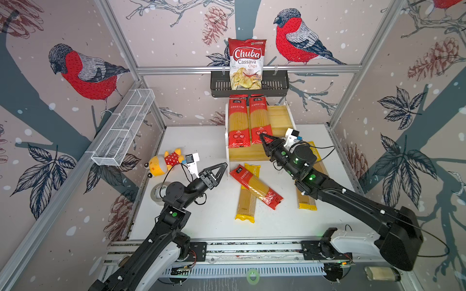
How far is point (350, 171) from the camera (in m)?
1.06
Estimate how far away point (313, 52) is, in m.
0.91
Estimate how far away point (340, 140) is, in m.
1.19
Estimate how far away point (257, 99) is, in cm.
84.2
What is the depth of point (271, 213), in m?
0.85
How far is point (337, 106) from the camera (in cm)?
115.9
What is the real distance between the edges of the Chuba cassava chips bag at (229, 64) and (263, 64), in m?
0.17
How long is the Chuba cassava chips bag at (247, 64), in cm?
24.1
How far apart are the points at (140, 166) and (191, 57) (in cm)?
66.8
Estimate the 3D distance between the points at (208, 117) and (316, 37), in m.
0.78
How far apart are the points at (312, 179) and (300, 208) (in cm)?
35.5
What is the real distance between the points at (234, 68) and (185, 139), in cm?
57.3
